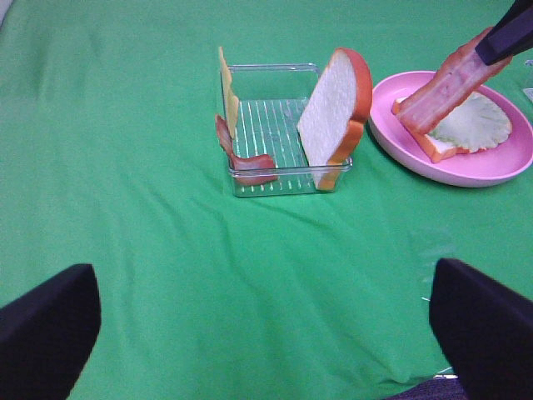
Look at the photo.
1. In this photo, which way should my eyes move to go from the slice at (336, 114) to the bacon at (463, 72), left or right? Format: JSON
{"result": "right"}
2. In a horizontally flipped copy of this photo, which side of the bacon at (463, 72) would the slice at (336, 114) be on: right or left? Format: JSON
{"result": "right"}
